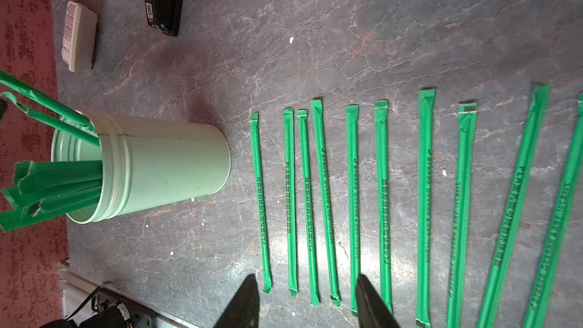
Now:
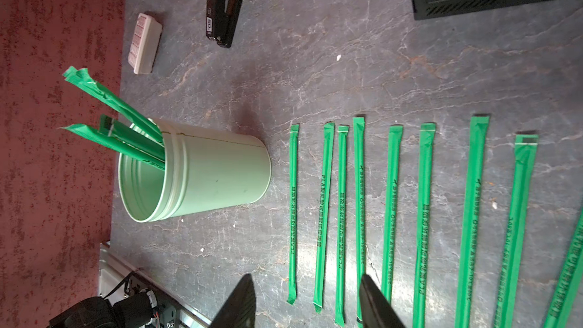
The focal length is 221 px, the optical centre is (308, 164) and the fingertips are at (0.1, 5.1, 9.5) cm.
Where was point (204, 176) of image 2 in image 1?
[152, 177]
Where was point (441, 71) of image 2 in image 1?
[390, 47]
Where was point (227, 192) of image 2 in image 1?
[179, 189]
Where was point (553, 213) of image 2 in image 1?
[493, 174]
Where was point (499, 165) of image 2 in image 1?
[446, 134]
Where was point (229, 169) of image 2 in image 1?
[184, 167]
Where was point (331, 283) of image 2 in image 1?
[304, 266]
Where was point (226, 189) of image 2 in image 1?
[178, 187]
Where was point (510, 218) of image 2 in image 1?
[458, 183]
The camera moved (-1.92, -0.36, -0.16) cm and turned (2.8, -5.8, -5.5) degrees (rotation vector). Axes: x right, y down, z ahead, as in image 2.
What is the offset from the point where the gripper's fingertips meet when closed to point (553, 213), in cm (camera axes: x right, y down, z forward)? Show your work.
Same point in image 1: (493, 174)
Lens distortion: small
Without the rotation = (493, 174) rotated by (-2.8, 5.8, 5.5) degrees = (533, 207)
Disparity in x = 533 - 553 = -20 px
Pixels from centre = 533 - 308 = 225 px
Depth = (focal length × move right - pixels from centre × move ahead) / disparity = (221 × (-1.92) - 225 × (-0.16)) / (-20) = (-424.32 - (-36)) / (-20) = -388.32 / (-20) = 19.4 cm
Right of the camera ≈ 21.6 cm
Down from the camera ≈ 4.1 cm
Offset = (right, down, depth) - fingertips = (21.6, 4.1, 19.4) - (0.1, 5.1, 9.5) = (21.5, -1.0, 9.9) cm
Between the fingers? no
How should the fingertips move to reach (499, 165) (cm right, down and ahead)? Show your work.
Same point in image 1: (446, 134)
Lens distortion: small
Without the rotation = (446, 134) rotated by (-2.8, 5.8, 5.5) degrees = (481, 159)
Disparity in x = 481 - 499 = -18 px
Pixels from centre = 481 - 308 = 173 px
Depth = (focal length × move right - pixels from centre × move ahead) / disparity = (221 × (-1.92) - 173 × (-0.16)) / (-18) = (-424.32 - (-27.68)) / (-18) = -396.64 / (-18) = 22.0 cm
Right of the camera = (x - centre x) × depth / focal length = (499 - 308) × 22.0 / 221 = 19.0 cm
Down from the camera = (y - centre y) × depth / focal length = (165 - 164) × 22.0 / 221 = 0.1 cm
Offset = (right, down, depth) - fingertips = (19.0, 0.1, 22.0) - (0.1, 5.1, 9.5) = (18.9, -5.0, 12.5) cm
Between the fingers? no
